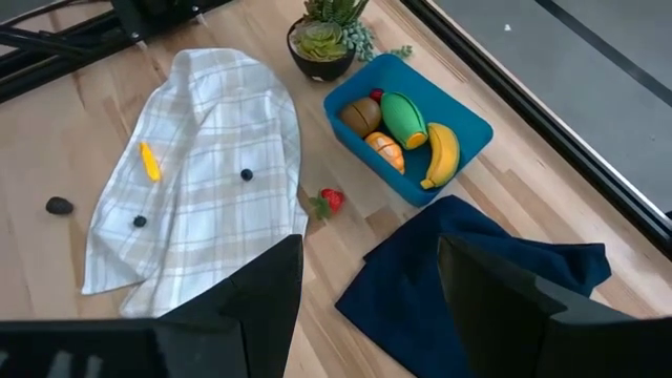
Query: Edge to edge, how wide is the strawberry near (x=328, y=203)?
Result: Approximately 4.1 centimeters
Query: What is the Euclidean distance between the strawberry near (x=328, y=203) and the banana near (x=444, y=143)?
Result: Approximately 16.9 centimeters
